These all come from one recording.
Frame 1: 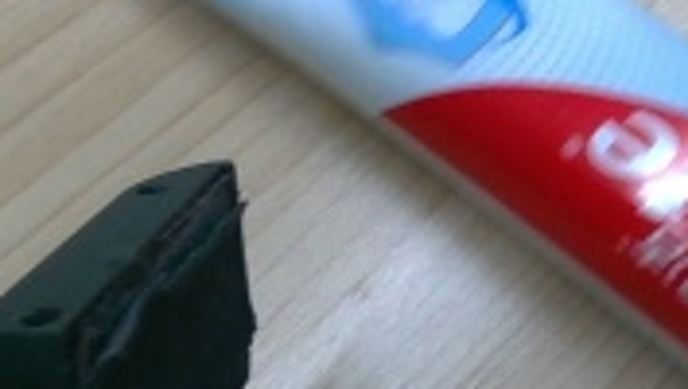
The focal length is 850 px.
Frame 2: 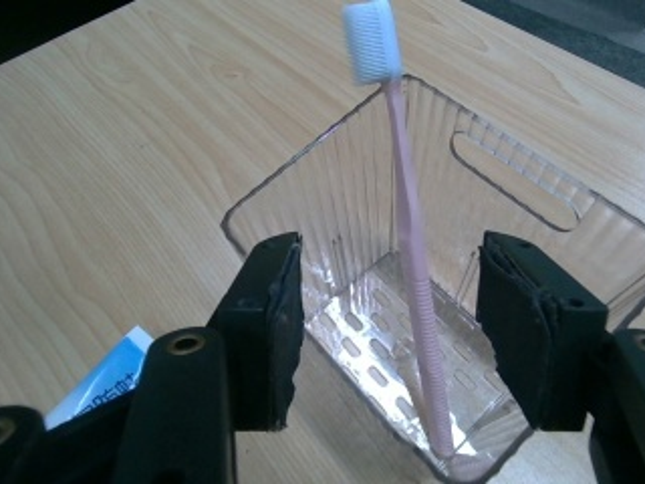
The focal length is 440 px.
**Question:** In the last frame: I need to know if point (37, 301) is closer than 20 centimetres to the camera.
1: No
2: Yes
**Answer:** 1: No

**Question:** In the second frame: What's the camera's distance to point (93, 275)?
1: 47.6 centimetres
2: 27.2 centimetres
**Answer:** 2: 27.2 centimetres

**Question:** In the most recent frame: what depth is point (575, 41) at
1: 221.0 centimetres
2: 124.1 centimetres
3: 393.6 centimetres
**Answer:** 2: 124.1 centimetres

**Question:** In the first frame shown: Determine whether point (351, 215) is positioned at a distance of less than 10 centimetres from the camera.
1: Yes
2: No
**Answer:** 2: No

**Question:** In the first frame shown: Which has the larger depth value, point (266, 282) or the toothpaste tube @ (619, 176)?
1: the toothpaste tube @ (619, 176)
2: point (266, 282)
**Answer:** 2: point (266, 282)

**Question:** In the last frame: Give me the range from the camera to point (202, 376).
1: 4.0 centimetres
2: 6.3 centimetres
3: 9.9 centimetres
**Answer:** 2: 6.3 centimetres

